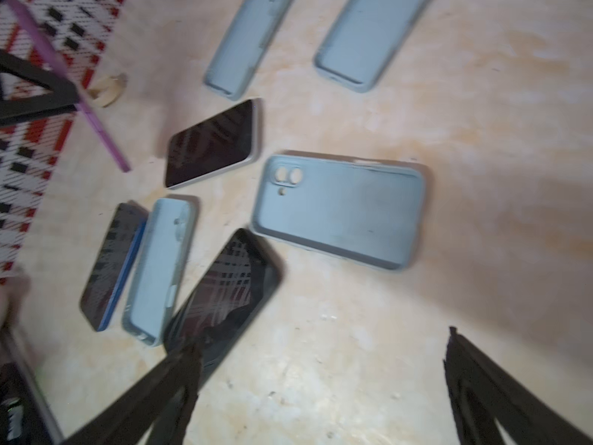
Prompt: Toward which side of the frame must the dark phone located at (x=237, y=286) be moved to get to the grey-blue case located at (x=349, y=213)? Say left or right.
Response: Right

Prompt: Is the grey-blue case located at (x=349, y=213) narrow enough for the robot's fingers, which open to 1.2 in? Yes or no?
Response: No

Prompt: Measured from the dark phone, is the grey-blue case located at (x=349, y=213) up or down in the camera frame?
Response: Up

